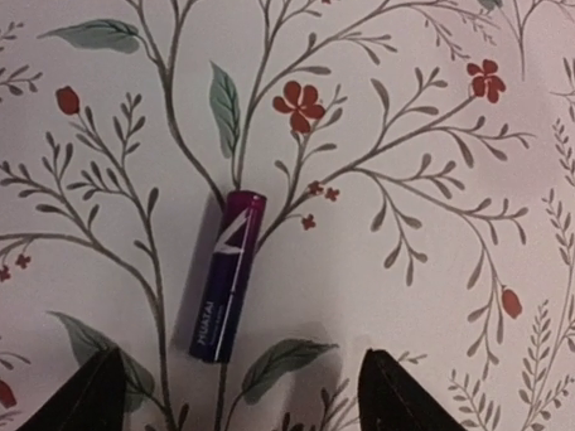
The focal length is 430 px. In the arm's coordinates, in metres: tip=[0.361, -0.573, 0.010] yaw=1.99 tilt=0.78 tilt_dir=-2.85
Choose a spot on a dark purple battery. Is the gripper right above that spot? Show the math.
Dark purple battery: pixel (235, 248)
Where the gripper would land: (238, 370)
Error right in the image ≈ -0.003 m
Error up in the image ≈ 0.031 m
Image right, in the arm's axes = (cos(yaw), sin(yaw)) = (cos(1.99), sin(1.99)) = (-0.407, 0.913)
Image up, in the arm's axes = (-sin(yaw), cos(yaw)) = (-0.913, -0.407)
Move = error right · image right + error up · image up = -0.003 · (-0.407, 0.913) + 0.031 · (-0.913, -0.407) = (-0.027, -0.015) m
Goal = tip + move = (0.361, -0.573) + (-0.027, -0.015) = (0.334, -0.588) m
Distance to move = √((-0.027)² + (-0.015)²) = 0.031 m
Lined up (within 0.02 m)? 0.031 ≥ 0.02, so no
